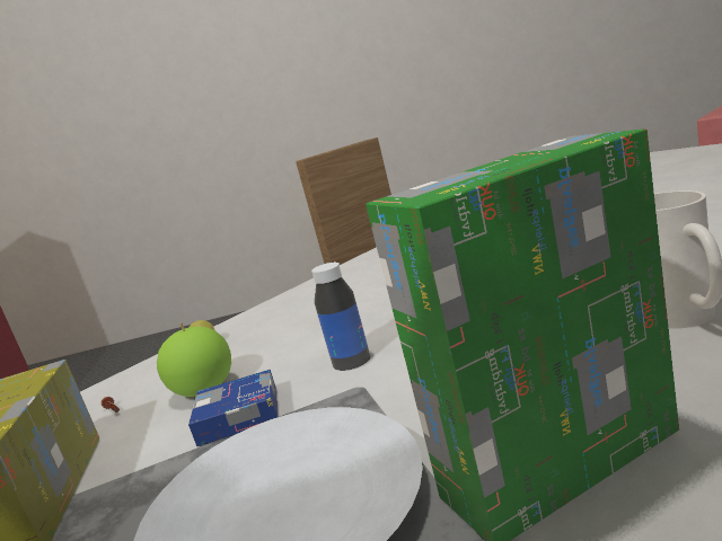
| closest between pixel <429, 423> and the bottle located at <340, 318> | pixel <429, 423> |
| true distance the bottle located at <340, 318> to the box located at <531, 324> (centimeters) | 30.1 |
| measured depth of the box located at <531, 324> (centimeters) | 30.2 |
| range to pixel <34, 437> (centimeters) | 45.2 |
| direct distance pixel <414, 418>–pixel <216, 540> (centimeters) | 18.3 |
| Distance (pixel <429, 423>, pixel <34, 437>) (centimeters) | 33.4 |
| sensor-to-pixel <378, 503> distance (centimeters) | 36.4 |
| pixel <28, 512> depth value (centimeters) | 41.2 |
